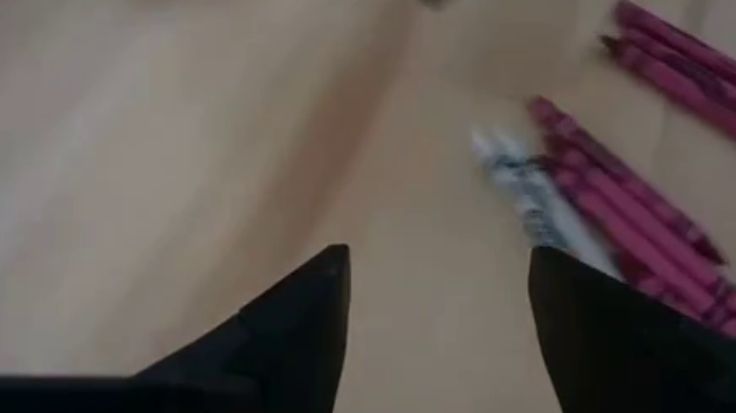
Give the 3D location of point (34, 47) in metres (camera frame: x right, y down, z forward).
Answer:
(-0.175, -0.084, 0.289)

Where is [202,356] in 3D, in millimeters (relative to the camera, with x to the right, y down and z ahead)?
(-19, 17, 64)

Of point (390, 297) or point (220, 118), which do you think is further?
point (220, 118)

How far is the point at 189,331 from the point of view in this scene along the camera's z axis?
0.200 metres

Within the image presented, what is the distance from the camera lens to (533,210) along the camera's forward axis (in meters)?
0.198

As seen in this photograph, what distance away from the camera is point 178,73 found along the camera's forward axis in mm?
265

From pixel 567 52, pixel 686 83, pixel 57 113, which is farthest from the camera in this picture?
pixel 57 113

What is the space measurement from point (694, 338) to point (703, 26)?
222 millimetres

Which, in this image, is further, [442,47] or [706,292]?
[442,47]

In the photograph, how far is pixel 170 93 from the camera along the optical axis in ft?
0.849

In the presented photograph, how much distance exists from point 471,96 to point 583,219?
7.2cm

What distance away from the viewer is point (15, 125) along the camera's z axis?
26.3 cm

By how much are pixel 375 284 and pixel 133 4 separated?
0.213 metres

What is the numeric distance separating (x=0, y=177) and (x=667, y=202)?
0.909ft

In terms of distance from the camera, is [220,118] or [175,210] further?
[220,118]

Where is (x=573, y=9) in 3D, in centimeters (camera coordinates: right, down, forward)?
(9.8, -9.4, 24.9)

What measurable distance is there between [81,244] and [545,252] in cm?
19.3

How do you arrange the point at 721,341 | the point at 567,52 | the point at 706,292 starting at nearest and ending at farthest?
1. the point at 721,341
2. the point at 706,292
3. the point at 567,52

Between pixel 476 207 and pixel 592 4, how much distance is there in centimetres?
12.4

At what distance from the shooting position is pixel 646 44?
0.223 metres

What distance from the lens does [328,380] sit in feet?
0.285

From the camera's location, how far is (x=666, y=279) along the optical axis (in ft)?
0.577

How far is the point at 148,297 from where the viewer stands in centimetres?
20.9
